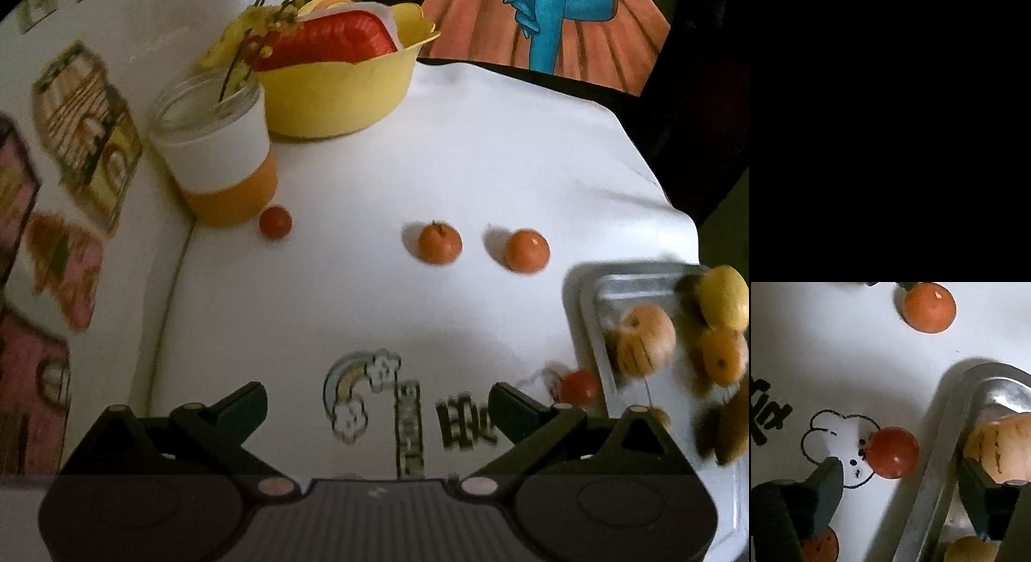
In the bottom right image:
(1) Depth reading at the pale peach-coloured fruit located at <1014, 442> in metres?
Solution: 0.166 metres, roughly.
(2) Any idea how wide the red tomato-like fruit located at <894, 452> is in metres?
Solution: The red tomato-like fruit located at <894, 452>: about 0.026 metres.
